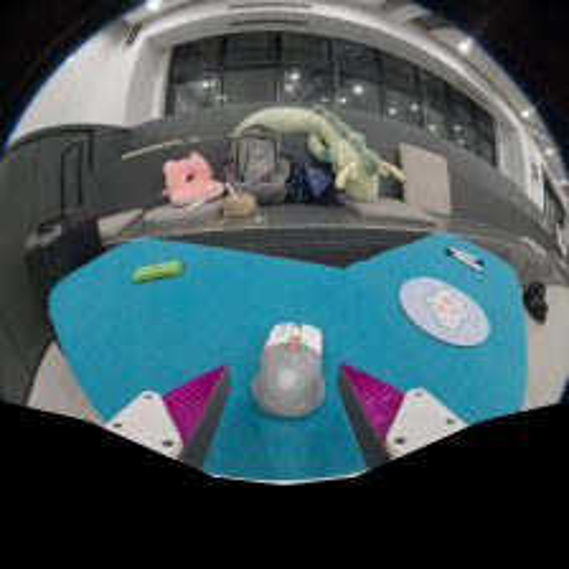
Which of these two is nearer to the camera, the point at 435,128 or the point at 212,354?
the point at 212,354

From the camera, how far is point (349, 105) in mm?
2052

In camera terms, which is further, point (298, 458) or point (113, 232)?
point (113, 232)

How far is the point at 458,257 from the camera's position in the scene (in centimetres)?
51.2

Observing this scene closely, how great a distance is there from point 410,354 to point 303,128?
1231mm

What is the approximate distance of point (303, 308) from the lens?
334 mm

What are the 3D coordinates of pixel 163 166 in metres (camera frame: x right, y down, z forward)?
(-0.710, -0.688, 1.027)

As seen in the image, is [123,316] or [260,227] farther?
[260,227]

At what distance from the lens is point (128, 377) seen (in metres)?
0.202

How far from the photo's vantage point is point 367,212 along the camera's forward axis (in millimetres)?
861

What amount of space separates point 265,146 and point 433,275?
984 millimetres

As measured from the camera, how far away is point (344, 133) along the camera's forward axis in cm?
92.9

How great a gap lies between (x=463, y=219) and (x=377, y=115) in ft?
3.815

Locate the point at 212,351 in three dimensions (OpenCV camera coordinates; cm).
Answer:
(-8.9, 8.3, 25.4)

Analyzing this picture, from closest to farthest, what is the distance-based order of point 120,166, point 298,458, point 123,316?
1. point 298,458
2. point 123,316
3. point 120,166

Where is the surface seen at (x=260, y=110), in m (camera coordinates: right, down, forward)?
(-0.195, -1.379, 1.361)

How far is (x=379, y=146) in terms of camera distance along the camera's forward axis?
3.682 ft

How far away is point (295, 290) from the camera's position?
379mm

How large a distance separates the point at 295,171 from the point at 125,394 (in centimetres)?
115.1

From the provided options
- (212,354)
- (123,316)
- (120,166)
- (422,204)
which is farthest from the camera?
(422,204)

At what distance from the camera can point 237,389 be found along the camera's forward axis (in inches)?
8.18

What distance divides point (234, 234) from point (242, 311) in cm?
46.2

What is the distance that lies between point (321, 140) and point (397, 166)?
563 mm
